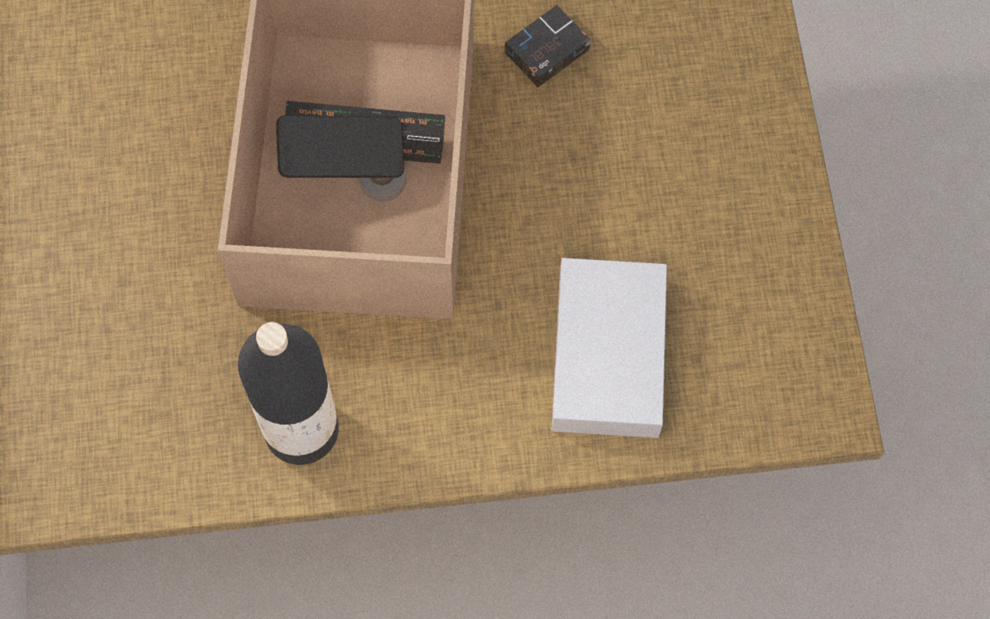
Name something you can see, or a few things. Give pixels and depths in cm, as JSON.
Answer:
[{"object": "phone", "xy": [339, 146], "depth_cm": 203.6}, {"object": "box", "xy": [547, 46], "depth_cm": 215.8}]

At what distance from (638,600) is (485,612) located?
0.23 meters

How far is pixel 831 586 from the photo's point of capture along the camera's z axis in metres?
2.58

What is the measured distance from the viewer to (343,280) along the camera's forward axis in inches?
77.08

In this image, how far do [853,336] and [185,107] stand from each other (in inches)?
34.51

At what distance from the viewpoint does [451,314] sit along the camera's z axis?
6.686 ft

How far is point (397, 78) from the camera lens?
216.7 cm

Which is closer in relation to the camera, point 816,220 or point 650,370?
point 650,370

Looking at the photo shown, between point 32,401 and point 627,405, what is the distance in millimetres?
699

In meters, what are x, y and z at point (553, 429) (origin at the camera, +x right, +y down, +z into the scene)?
(0.068, 0.140, 1.992)

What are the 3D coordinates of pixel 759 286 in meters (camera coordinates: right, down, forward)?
(0.322, -0.028, 2.071)

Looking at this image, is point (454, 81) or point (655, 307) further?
point (454, 81)

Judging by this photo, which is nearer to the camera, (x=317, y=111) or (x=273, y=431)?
(x=273, y=431)

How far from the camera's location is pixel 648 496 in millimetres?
2628

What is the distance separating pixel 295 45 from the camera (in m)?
2.18

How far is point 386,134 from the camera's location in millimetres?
2056

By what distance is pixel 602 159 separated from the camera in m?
2.13

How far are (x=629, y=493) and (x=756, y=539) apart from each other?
0.673ft
